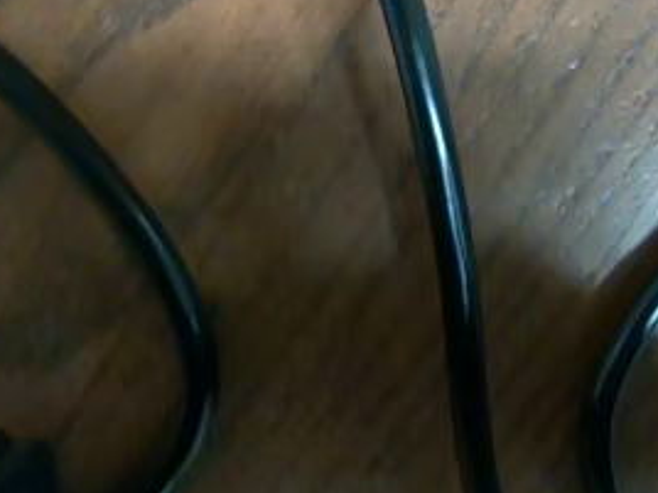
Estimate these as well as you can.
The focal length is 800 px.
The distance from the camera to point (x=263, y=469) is 4.0 inches.
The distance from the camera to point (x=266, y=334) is 3.9 inches.
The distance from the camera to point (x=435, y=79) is 3.6 inches.
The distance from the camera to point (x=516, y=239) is 3.9 inches.
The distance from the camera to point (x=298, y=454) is 4.0 inches.
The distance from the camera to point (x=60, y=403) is 4.0 inches.
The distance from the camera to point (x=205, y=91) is 3.8 inches.
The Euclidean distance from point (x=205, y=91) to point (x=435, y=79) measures 1.1 inches.
